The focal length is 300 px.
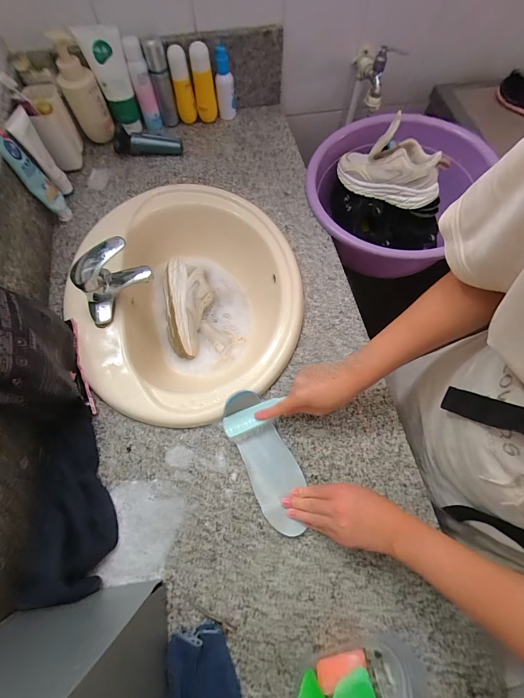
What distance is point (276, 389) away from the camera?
536 millimetres

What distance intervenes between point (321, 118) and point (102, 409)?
1032mm

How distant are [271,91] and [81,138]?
504 mm

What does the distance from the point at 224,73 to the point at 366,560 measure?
1043mm

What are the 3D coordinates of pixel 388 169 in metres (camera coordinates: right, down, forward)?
(0.288, -0.408, 0.689)

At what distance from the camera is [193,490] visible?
475 millimetres

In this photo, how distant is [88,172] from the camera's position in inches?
28.86

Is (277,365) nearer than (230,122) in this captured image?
Yes

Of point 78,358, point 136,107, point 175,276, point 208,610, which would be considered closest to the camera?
point 208,610

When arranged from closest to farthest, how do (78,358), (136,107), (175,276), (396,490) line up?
(396,490) → (78,358) → (175,276) → (136,107)

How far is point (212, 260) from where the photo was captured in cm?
75.2

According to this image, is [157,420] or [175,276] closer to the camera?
[157,420]

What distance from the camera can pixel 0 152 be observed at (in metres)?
0.534

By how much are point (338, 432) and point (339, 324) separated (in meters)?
0.202

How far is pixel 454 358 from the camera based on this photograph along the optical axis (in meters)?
0.465

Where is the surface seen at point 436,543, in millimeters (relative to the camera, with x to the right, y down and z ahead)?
(199, 222, 346)

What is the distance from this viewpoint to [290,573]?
1.426 ft

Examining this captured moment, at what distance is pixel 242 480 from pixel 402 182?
0.705 meters

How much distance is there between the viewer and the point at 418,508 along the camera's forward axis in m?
0.466

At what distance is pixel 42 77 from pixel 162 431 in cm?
77.5

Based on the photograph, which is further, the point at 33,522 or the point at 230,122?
the point at 230,122

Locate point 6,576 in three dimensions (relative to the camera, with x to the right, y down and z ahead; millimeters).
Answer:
(-324, 287, 383)

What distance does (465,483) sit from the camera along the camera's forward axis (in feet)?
1.313
